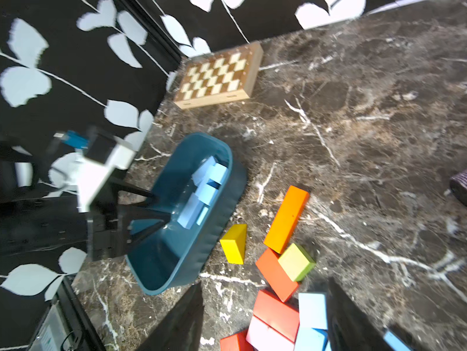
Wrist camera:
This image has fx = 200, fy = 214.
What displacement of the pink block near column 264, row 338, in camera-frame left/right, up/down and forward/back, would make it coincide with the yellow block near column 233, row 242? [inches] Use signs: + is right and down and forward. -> -1.8, -3.7, 2.1
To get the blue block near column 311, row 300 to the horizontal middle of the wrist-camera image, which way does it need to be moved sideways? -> left
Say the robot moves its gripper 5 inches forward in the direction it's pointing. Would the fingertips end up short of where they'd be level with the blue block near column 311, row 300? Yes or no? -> No
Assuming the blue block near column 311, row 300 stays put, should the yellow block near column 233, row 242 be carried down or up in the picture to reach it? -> down
